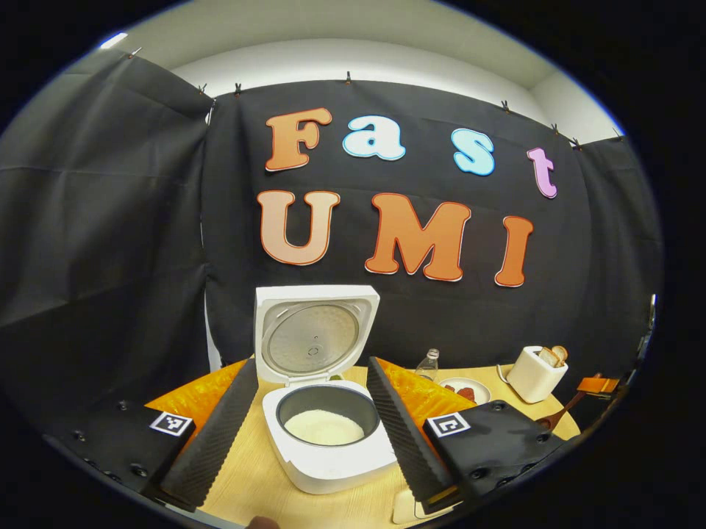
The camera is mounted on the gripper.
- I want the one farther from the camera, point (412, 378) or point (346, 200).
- point (346, 200)
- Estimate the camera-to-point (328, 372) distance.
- about 17.7 inches
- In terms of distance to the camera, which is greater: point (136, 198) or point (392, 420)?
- point (136, 198)
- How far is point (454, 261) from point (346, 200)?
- about 17.7 inches
